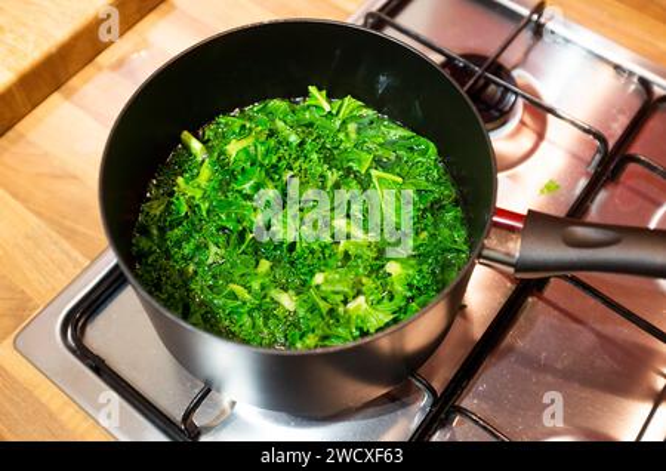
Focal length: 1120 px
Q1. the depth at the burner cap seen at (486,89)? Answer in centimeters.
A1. about 67.4 cm

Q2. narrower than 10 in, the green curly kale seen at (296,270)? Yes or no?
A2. yes

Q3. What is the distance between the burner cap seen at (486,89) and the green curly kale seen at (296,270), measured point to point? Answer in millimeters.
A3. about 174 mm

